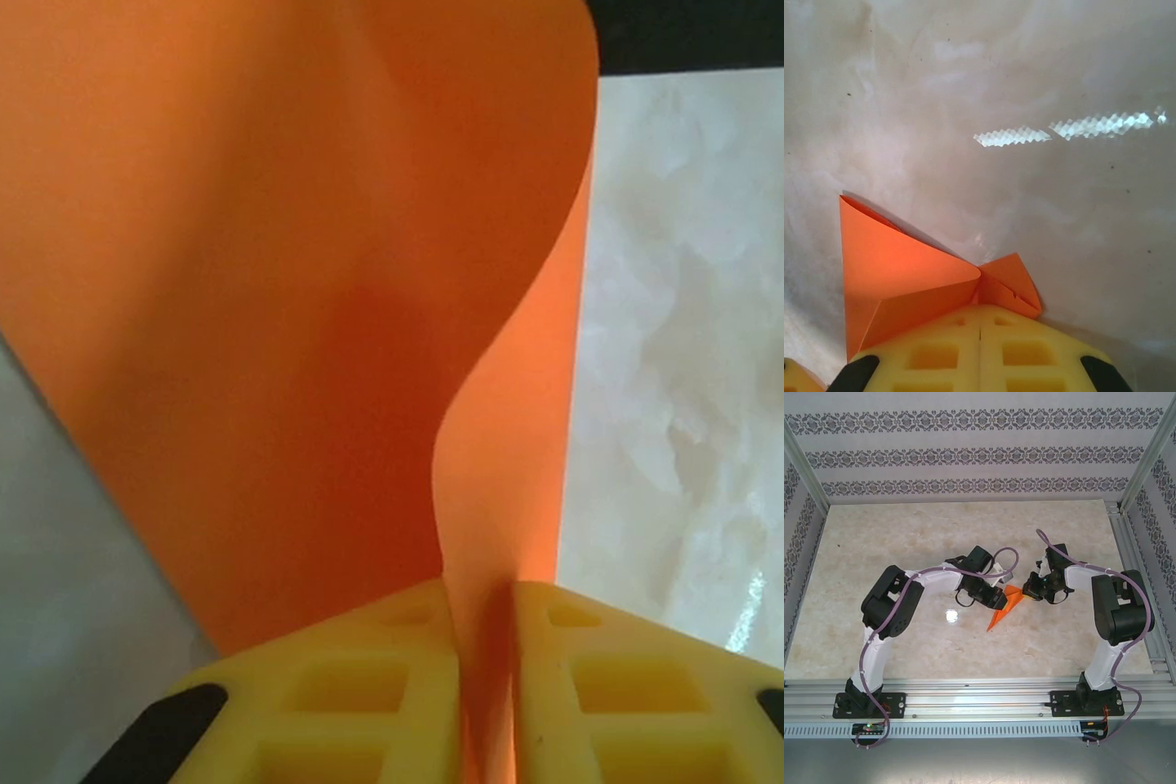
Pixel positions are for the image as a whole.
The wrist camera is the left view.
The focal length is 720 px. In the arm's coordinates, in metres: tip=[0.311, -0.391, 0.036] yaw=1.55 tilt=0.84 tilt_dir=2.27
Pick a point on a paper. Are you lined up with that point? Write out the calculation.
Paper: pixel (282, 273)
Going straight down, the gripper lands at: (424, 588)
Gap right in the image ≈ -0.023 m
Gap up in the image ≈ 0.045 m
Image right, in the arm's axes = (cos(yaw), sin(yaw)) = (cos(1.55), sin(1.55)) = (0.021, 1.000)
Image up, in the arm's axes = (-sin(yaw), cos(yaw)) = (-1.000, 0.021)
Move = gap right · image right + gap up · image up = -0.023 · (0.021, 1.000) + 0.045 · (-1.000, 0.021) = (-0.045, -0.022) m
New position = tip + move = (0.311, -0.391) + (-0.045, -0.022) = (0.266, -0.413) m
Length of the move = √((-0.045)² + (-0.022)²) = 0.050 m
Lined up (within 0.02 m)? 0.050 ≥ 0.02, so no
